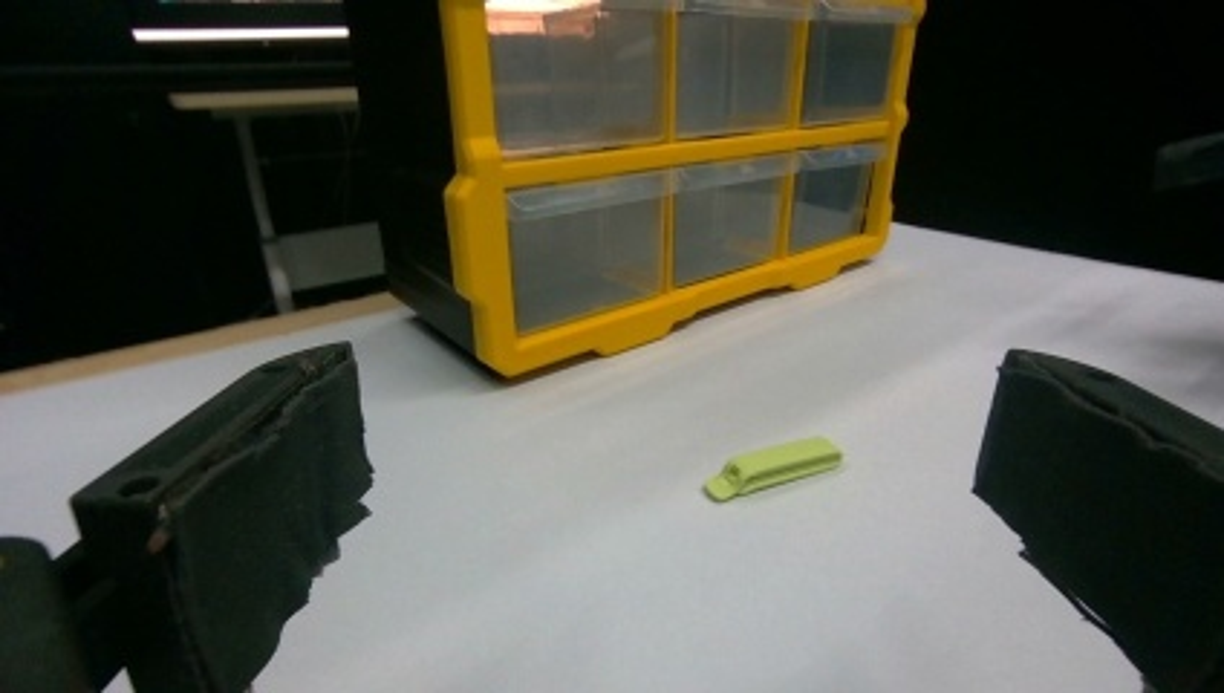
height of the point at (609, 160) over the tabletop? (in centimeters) 11.5 centimeters.
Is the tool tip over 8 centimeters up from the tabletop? Yes.
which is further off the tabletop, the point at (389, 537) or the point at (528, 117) The point at (528, 117).
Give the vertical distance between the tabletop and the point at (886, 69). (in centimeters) 15.8 centimeters.
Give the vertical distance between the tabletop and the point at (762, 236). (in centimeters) 4.6 centimeters.
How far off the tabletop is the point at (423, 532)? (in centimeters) 0.0 centimeters.
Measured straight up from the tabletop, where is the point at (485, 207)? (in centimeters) 10.1 centimeters.
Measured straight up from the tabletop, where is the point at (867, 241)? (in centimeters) 2.2 centimeters.
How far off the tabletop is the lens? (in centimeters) 16.6 centimeters.
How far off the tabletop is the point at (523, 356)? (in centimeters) 1.8 centimeters.
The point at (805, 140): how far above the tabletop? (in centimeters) 11.2 centimeters.
